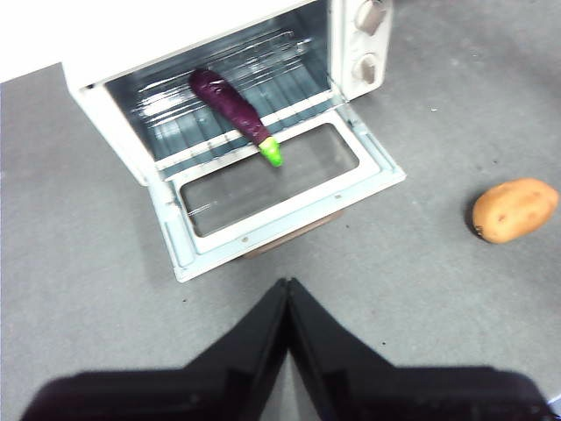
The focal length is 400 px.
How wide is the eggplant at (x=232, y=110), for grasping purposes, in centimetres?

3.3cm.

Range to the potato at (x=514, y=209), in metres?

0.432m.

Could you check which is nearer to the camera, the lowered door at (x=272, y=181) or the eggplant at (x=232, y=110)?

The eggplant.

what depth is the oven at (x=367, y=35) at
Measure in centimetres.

47.9cm.

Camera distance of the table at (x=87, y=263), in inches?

20.4in.

